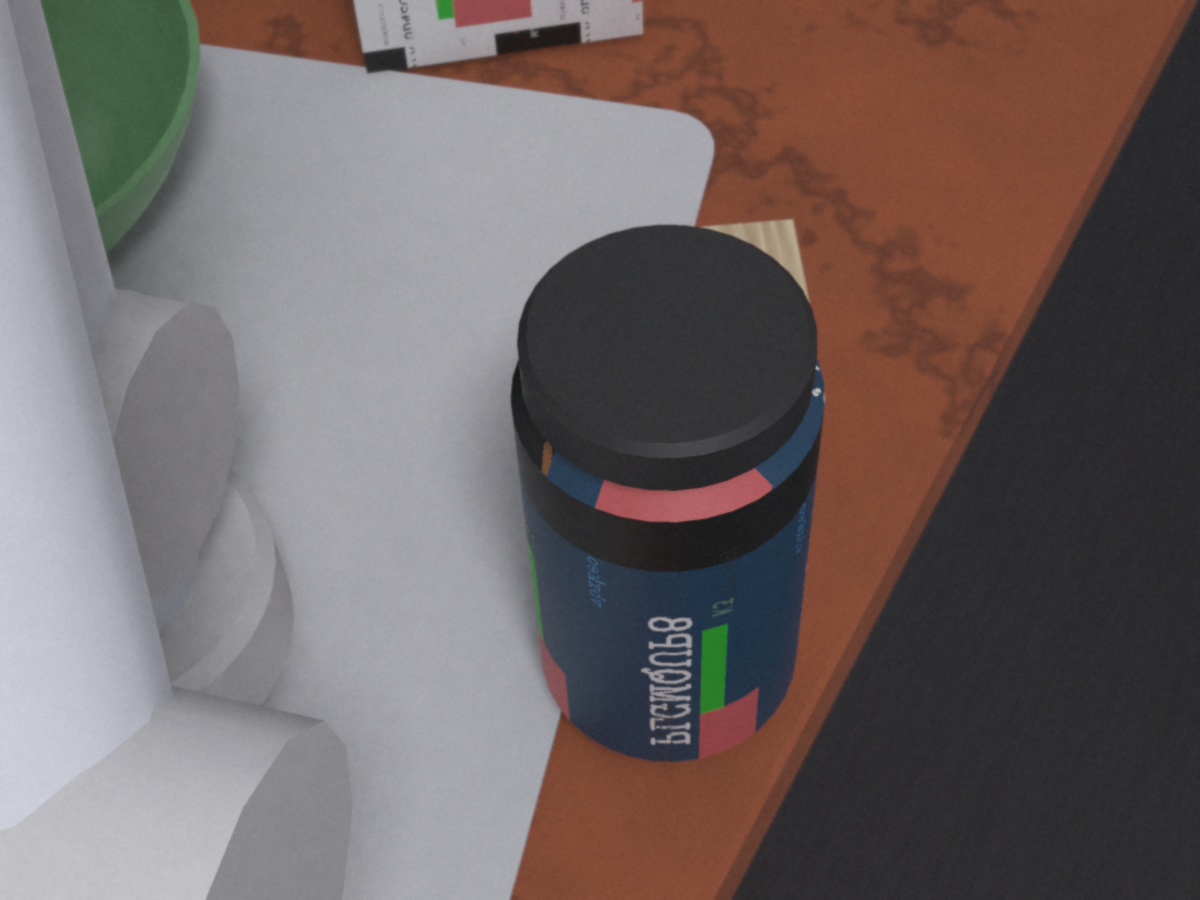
So how far away from us is the jar at 668,484 in this picture?
1: 35.4 centimetres
2: 54.5 centimetres
1: 35.4 centimetres
Point 1037,631 vs point 198,724: is the first one nearer the camera?
1: Yes
2: No
2: No
ok so point 185,150 and point 116,301, which one is further away from the camera in this shot
1: point 116,301
2: point 185,150
2: point 185,150
Is point 1175,642 farther from the camera than point 785,444?
1: No
2: Yes
2: Yes
distance camera point 939,584
1: 373.3 centimetres
2: 140.9 centimetres
3: 229.3 centimetres
2: 140.9 centimetres
dist the jar at 668,484 to point 1037,631?
1: 108.4 centimetres
2: 51.7 centimetres
1: 108.4 centimetres
